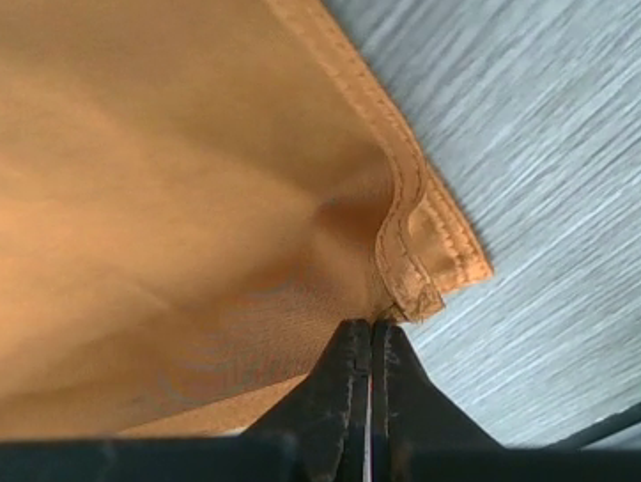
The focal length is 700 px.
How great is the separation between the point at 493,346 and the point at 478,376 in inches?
0.76

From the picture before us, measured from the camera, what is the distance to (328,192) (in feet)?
0.53

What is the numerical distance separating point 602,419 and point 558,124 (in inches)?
5.61

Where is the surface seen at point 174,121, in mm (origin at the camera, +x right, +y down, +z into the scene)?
(-30, -25, 148)

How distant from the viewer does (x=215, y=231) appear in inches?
6.88

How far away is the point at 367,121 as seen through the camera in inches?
5.66

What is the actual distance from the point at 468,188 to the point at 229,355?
96 mm

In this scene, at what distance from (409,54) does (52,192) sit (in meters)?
0.09

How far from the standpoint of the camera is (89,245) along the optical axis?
18.2 centimetres

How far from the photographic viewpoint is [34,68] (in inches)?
5.51

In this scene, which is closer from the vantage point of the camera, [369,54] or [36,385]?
[369,54]

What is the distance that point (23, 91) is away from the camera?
144 mm

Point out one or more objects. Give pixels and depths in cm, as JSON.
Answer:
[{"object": "napkin", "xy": [46, 133], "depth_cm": 15.3}]

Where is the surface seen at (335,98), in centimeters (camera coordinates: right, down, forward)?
(0.3, -2.9, 14.0)

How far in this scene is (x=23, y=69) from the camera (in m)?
0.14

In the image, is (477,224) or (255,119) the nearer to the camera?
(255,119)

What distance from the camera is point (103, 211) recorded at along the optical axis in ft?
0.56
